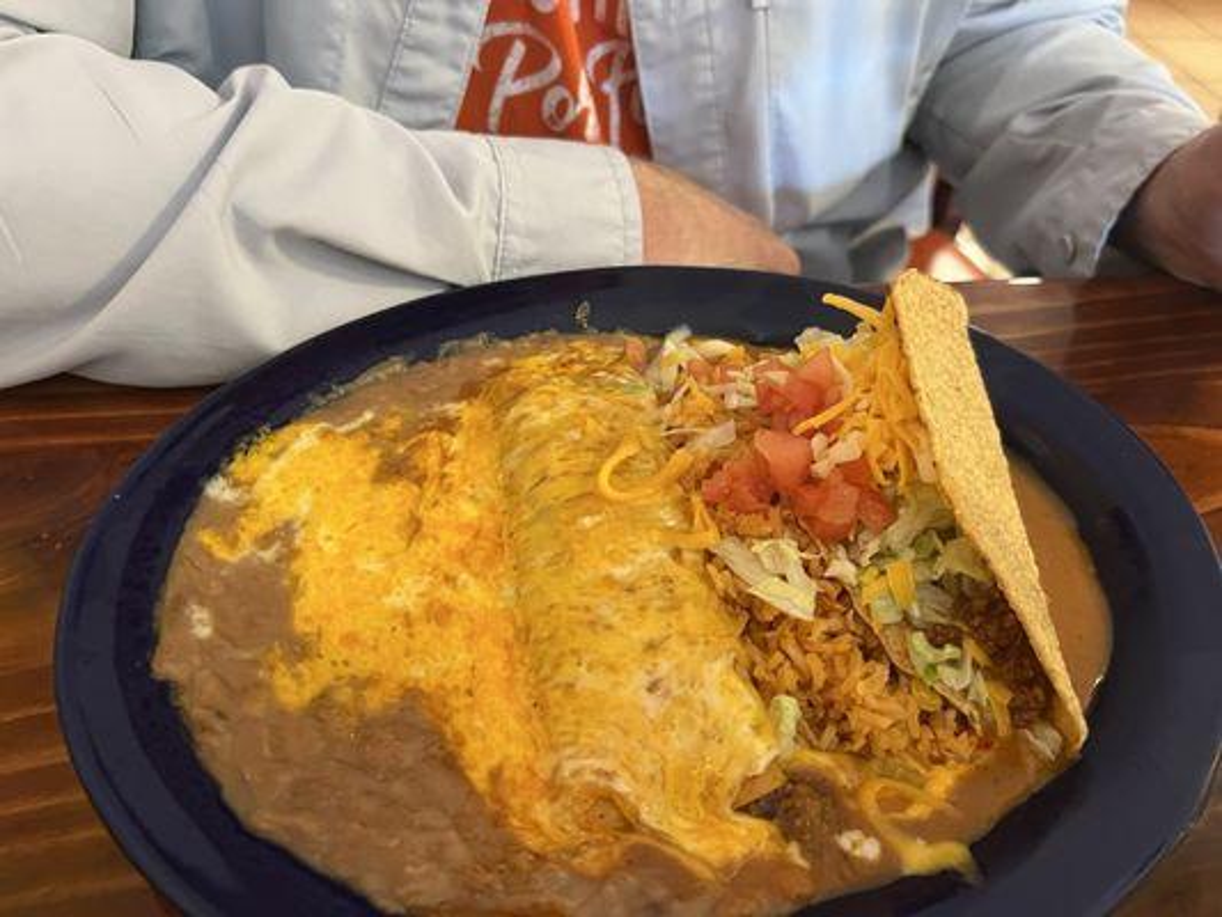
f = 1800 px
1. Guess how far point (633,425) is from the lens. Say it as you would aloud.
Fifty-four centimetres.
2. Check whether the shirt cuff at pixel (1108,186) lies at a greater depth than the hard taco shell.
Yes.
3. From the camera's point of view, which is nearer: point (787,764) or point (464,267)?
Point (787,764).
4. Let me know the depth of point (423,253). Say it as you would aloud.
Fifty-eight centimetres.
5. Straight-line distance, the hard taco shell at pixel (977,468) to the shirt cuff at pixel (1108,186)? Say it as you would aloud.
Twenty-five centimetres.
